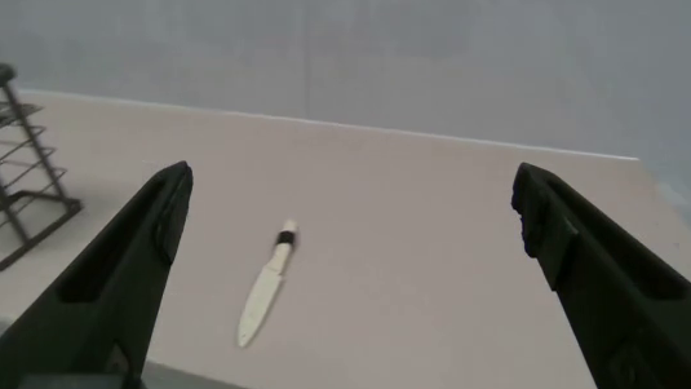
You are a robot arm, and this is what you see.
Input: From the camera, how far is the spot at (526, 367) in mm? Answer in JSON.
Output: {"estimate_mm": 406}
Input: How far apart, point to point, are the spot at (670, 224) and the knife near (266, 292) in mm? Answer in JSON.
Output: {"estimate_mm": 531}
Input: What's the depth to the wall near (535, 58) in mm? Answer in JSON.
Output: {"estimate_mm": 734}
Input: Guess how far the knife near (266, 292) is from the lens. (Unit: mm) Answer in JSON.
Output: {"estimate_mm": 460}
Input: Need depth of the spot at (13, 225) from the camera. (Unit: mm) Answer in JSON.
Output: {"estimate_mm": 492}
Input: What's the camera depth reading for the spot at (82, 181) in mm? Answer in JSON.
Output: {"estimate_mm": 620}
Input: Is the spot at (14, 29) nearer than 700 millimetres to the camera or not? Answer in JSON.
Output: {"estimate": false}
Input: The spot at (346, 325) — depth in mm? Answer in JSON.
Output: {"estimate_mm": 436}
